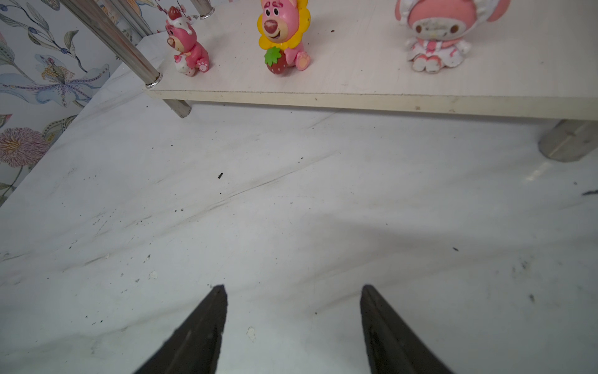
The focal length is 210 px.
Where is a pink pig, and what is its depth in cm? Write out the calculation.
Position in the image: (192, 60)
Endpoints: (170, 45), (196, 36)
Span in the image = √((196 − 170)² + (45 − 36)²) = 28 px
Real span ≈ 3.3 cm
Distance = focal length × real span / span in the image = 210 × 3.3 / 28 = 24.8 cm
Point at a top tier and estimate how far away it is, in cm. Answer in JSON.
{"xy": [528, 70], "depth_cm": 13.1}
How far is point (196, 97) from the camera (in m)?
0.274
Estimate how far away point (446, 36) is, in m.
0.133
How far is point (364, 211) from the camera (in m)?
0.193
